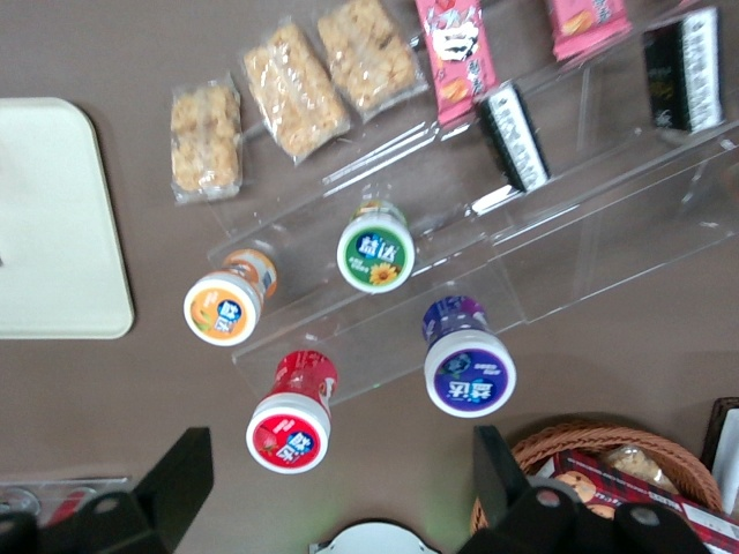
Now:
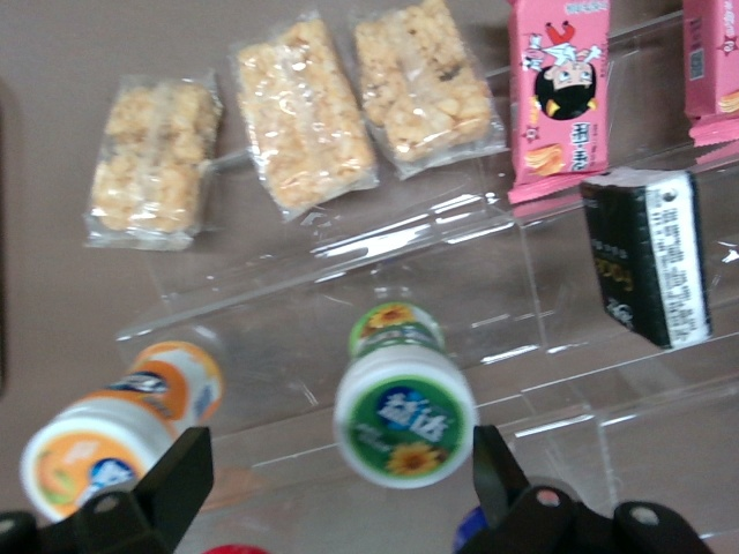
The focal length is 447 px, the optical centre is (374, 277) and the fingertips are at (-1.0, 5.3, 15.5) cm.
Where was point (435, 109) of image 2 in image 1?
[377, 69]
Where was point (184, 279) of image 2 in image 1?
[238, 218]
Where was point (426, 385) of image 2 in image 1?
[380, 230]
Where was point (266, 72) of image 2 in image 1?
[264, 66]
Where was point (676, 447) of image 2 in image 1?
[542, 249]
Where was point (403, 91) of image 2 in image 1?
[355, 62]
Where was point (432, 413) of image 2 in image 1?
[386, 245]
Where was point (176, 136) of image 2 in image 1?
[215, 122]
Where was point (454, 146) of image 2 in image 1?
[394, 92]
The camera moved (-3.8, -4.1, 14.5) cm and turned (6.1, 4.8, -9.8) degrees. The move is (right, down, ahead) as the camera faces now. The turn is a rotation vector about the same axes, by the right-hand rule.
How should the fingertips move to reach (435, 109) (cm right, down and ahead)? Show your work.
Same point in image 1: (377, 69)
Lens distortion: small
Without the rotation = (377, 69) rotated by (-6.1, -4.8, 9.8) degrees = (370, 124)
Shift in x = 370 - 435 = -65 px
Pixels from centre = 370 - 374 = -4 px
Depth = (focal length * move right - pixels from centre * move ahead) / shift = (447 * (-3.8) - (-4) * 14.5) / (-65) = (-1698.6 - (-58)) / (-65) = -1640.6 / (-65) = 25.2 cm
Right of the camera = (x - centre x) * depth / focal length = (435 - 374) * 25.2 / 447 = 3.4 cm
Down from the camera = (y - centre y) * depth / focal length = (109 - 277) * 25.2 / 447 = -9.5 cm
From the fingertips = (right, down, depth) - fingertips = (3.4, -9.5, 25.2) - (-1.0, 5.3, 15.5) = (4.4, -14.8, 9.7) cm
Would the fingertips close on that exact spot? no
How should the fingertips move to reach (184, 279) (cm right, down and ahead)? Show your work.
Same point in image 1: (238, 218)
Lens distortion: small
Without the rotation = (238, 218) rotated by (-6.1, -4.8, 9.8) degrees = (206, 239)
Shift in y = 239 - 279 = -40 px
Pixels from centre = 239 - 277 = -38 px
Depth = (focal length * move down - pixels from centre * move ahead) / shift = (447 * (-4.1) - (-38) * 14.5) / (-40) = (-1832.7 - (-551)) / (-40) = -1281.7 / (-40) = 32.0 cm
Right of the camera = (x - centre x) * depth / focal length = (184 - 374) * 32.0 / 447 = -13.6 cm
Down from the camera = (y - centre y) * depth / focal length = (279 - 277) * 32.0 / 447 = 0.1 cm
From the fingertips = (right, down, depth) - fingertips = (-13.6, 0.1, 32.0) - (-1.0, 5.3, 15.5) = (-12.6, -5.2, 16.5) cm
Would the fingertips close on that exact spot? no
